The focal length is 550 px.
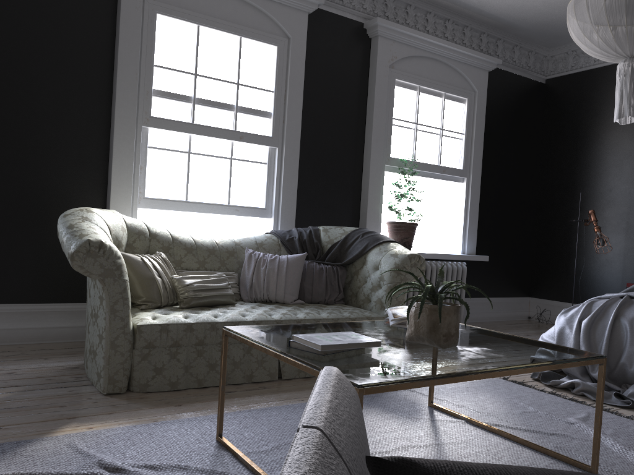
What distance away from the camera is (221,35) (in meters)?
5.20

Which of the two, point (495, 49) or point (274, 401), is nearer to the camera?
point (274, 401)

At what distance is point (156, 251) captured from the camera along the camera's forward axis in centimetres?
433

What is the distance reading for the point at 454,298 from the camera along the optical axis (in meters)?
2.48

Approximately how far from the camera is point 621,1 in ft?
10.1

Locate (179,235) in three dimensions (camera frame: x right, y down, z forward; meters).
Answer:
(-1.14, -0.11, 4.57)

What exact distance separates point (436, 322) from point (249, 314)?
1.79 m

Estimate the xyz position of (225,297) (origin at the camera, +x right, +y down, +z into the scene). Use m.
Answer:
(-0.70, 0.37, 4.20)

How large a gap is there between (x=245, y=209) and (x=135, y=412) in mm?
2775

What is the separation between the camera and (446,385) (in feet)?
13.1

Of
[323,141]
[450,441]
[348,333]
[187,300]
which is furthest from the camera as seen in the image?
[323,141]

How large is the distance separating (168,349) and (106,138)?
2.22 meters

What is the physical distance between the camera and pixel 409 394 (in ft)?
12.1

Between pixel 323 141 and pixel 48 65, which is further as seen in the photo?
pixel 323 141

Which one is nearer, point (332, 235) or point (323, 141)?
point (332, 235)

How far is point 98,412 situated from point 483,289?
5.74m

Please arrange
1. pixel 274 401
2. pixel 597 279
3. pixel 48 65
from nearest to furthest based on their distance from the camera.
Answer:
pixel 274 401 → pixel 48 65 → pixel 597 279

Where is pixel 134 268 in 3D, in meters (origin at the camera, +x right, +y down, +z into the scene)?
(-1.29, 0.14, 3.87)

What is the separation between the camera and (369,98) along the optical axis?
623cm

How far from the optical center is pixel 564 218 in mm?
7673

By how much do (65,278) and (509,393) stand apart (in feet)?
12.0

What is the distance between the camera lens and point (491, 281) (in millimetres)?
7609

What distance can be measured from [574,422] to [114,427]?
2607 mm
